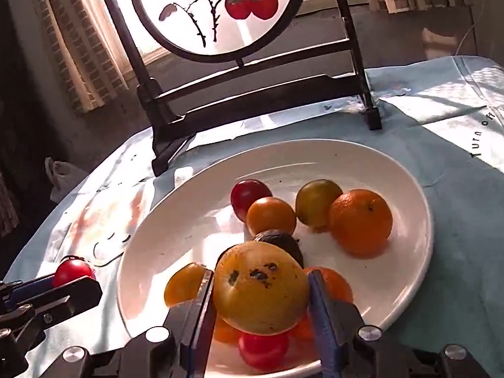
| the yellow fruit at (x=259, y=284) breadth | 3.5cm. |
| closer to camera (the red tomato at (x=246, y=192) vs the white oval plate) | The red tomato. |
